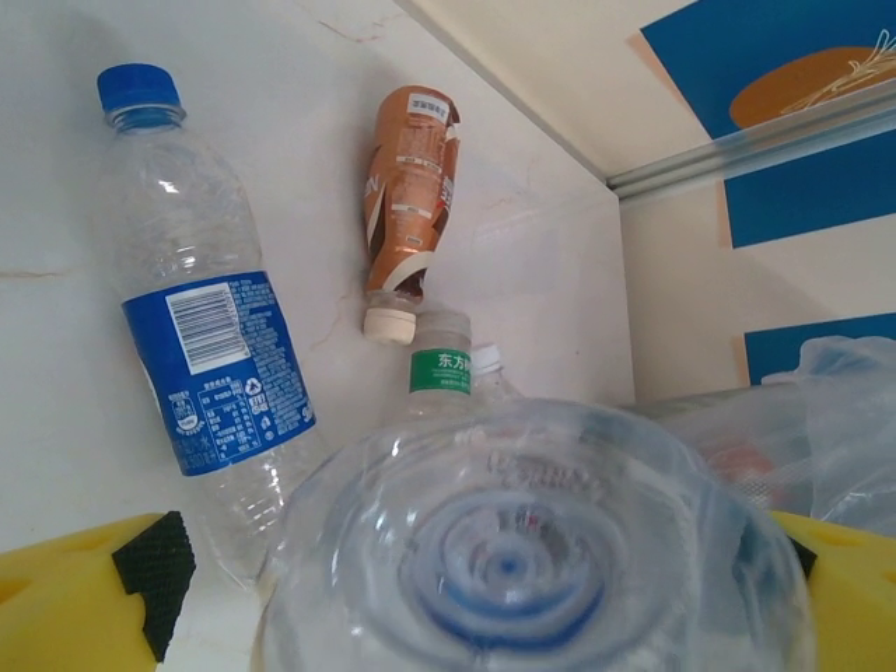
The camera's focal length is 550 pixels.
Down or up in the picture: which way must the green-label bottle at pixel (441,367) go to end up at the brown bottle at pixel (413,196)?
up
Picture the gripper moving 7 centimeters forward the way it points: would its fingertips end up past the blue-label bottle at pixel (212,352)?
no
To reach where the blue-label bottle at pixel (212,352) sits, must the brown bottle at pixel (413,196) move closer to the camera or farther from the camera?
closer
The blue-label bottle at pixel (212,352) doesn't move. Which way, right or left, does the brown bottle at pixel (413,196) need to travel in the image to reach it?
left
With the camera as the reference point, is the green-label bottle at pixel (441,367) closer or farther than the blue-label bottle at pixel (212,352)?
farther
In image coordinates, is the blue-label bottle at pixel (212,352) located right or left of the green-label bottle at pixel (441,367)?
left
